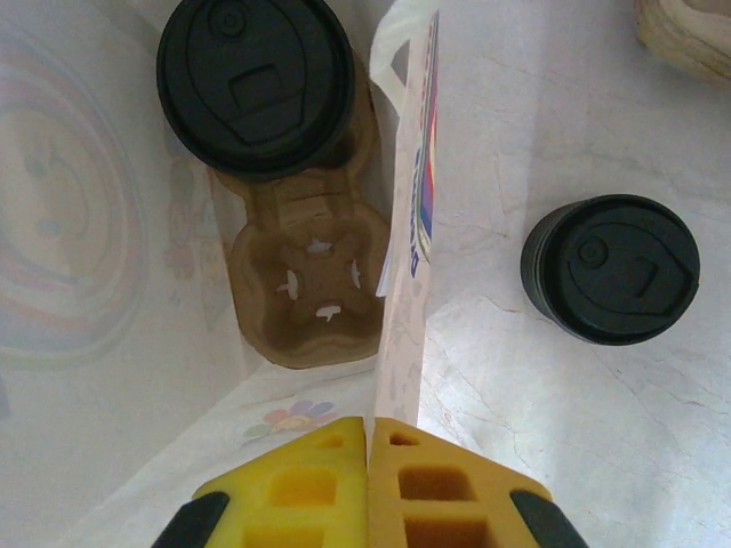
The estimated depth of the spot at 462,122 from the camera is 320 mm.
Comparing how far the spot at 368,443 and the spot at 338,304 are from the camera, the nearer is the spot at 368,443.
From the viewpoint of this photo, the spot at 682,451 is 311 mm away.
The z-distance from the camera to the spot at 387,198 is 324 mm.
